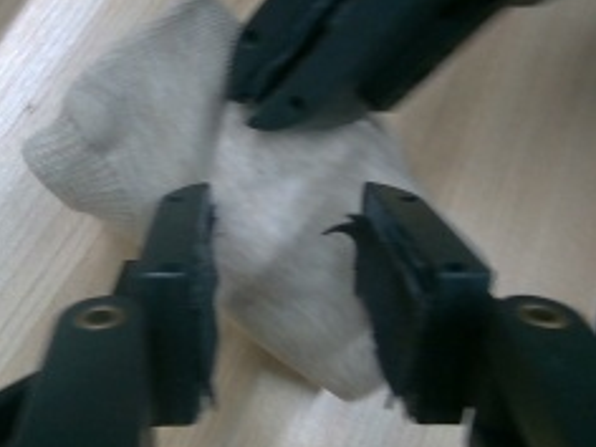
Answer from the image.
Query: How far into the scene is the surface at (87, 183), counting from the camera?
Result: approximately 3.8 inches
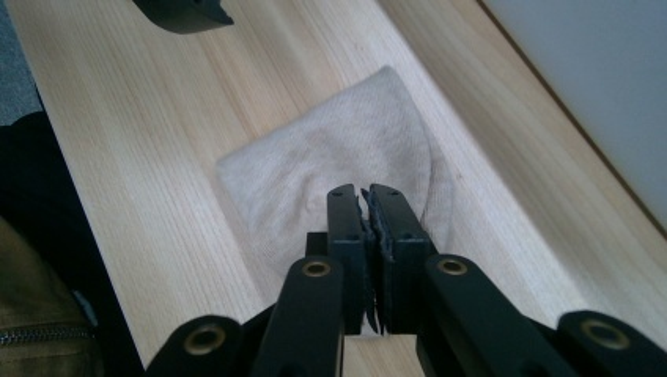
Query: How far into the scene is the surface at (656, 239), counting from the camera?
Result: approximately 5.8 inches
